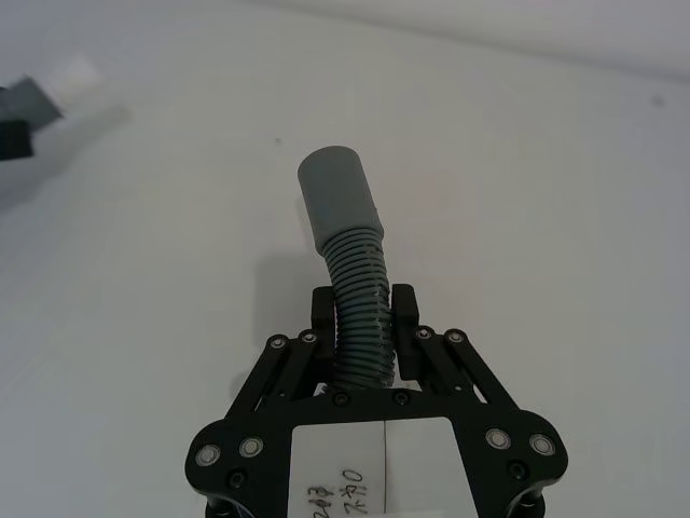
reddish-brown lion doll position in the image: Not in the image.
wide-collared hose position in the image: [337, 198]
